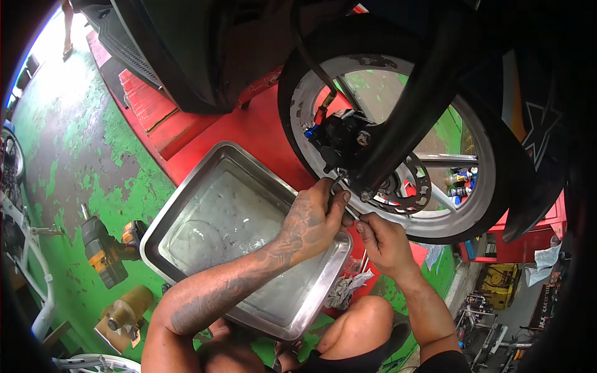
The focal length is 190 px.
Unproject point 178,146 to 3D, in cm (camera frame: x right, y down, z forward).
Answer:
(-19.0, -7.5, 28.1)

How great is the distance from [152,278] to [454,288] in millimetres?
2047

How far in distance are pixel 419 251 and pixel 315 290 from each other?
0.404 meters

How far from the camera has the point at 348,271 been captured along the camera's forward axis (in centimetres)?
52.9

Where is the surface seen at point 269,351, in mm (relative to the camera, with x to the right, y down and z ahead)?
(-82, 634, 548)

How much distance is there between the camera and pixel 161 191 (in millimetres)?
522

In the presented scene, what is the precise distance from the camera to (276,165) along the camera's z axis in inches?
19.94

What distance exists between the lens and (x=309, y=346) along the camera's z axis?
22.94 inches

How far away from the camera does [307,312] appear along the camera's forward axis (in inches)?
16.58

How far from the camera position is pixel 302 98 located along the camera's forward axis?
0.944 ft

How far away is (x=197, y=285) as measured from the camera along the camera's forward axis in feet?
0.698

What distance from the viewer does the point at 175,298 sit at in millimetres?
197

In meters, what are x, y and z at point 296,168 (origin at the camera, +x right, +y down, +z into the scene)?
(0.018, -0.061, 0.520)

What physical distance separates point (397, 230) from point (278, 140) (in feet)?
1.234

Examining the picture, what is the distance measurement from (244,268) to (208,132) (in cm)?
37.2

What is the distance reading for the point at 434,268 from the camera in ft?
3.114

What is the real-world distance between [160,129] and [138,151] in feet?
1.297
